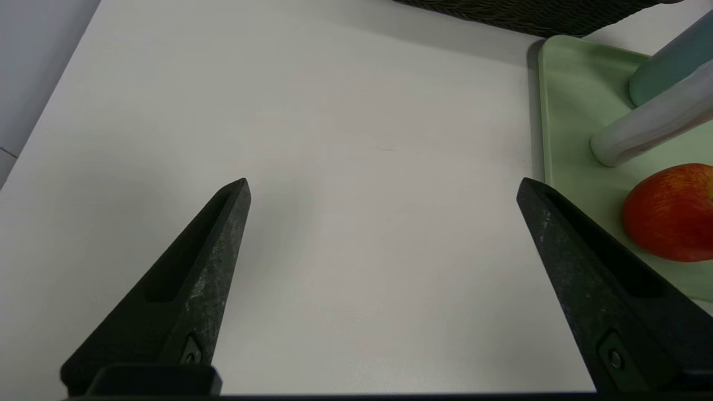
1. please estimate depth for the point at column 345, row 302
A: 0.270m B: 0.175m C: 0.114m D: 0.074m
A
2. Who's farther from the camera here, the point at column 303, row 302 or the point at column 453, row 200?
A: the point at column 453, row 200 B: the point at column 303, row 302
A
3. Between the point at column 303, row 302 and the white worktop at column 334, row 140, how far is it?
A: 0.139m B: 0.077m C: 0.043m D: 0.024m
A
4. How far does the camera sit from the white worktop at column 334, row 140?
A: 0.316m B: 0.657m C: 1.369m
A
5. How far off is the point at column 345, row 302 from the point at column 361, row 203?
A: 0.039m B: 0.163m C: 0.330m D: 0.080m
D
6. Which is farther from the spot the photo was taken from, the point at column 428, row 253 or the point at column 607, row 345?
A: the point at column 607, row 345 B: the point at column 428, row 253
B
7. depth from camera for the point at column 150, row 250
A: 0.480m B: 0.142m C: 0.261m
C
